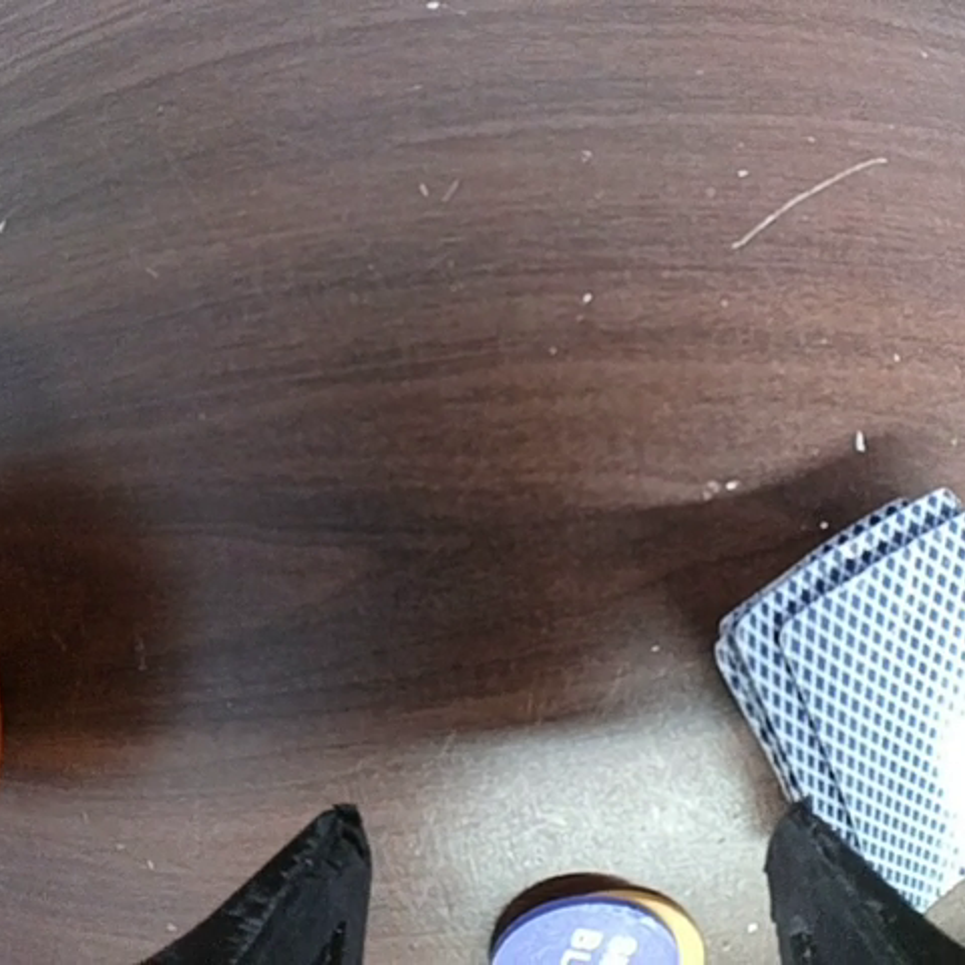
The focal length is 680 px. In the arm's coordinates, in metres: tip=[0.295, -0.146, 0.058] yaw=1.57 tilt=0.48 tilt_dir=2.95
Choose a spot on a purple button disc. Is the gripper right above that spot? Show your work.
Purple button disc: at (571, 929)
Where the gripper would land: (549, 746)
Error right in the image ≈ 0.004 m
Error up in the image ≈ -0.045 m
Image right, in the arm's axes = (cos(yaw), sin(yaw)) = (cos(1.57), sin(1.57)) = (0.001, 1.000)
Image up, in the arm's axes = (-sin(yaw), cos(yaw)) = (-1.000, 0.001)
Move = error right × image right + error up × image up = 0.004 × (0.001, 1.000) + (-0.045) × (-1.000, 0.001) = (0.045, 0.004) m
Target = tip + move = (0.295, -0.146) + (0.045, 0.004) = (0.340, -0.142) m
Distance to move = √(0.045² + 0.004²) = 0.045 m
Lined up (within 0.02 m)? 0.045 ≥ 0.02, so no
